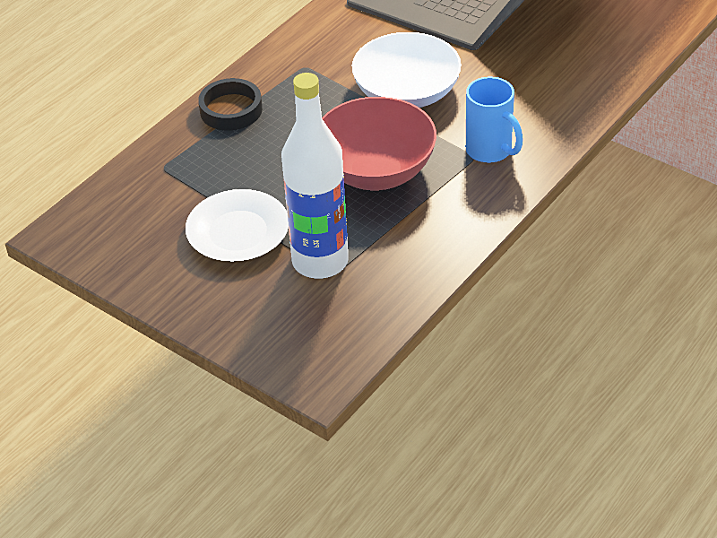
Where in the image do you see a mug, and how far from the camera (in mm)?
(491, 120), 2067 mm

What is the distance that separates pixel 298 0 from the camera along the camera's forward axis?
3497 millimetres

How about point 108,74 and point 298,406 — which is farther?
point 108,74

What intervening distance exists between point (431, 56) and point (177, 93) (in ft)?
3.706

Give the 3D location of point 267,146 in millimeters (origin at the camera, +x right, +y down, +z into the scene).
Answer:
(-132, -177, 2164)

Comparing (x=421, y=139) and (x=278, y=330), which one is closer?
(x=278, y=330)

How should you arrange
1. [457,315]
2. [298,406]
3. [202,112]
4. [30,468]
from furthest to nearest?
[457,315] > [30,468] > [202,112] > [298,406]

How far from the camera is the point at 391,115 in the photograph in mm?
2141

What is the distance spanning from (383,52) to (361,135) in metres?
0.185

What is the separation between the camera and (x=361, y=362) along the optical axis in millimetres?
1870

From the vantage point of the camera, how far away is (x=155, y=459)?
2.569 metres

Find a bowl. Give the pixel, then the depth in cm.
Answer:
[381,141], 214.8 cm

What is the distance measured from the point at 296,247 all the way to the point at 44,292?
1.051m

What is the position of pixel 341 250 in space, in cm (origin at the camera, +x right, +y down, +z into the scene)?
(-2.3, -2.4, 195.7)

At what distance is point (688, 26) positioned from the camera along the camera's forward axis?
233.0 centimetres

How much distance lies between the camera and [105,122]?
3.211 metres

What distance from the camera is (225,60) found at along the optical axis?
10.980ft

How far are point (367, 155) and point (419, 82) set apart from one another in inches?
7.20

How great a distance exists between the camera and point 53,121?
126.74 inches
